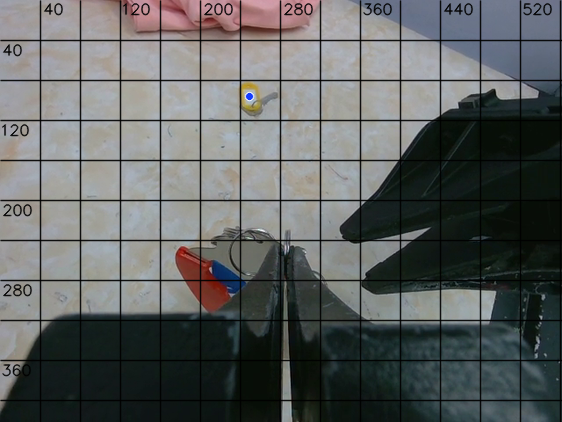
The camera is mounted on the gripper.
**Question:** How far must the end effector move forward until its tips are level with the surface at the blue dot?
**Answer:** about 11 in

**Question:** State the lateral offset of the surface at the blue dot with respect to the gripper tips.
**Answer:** 2 in to the left

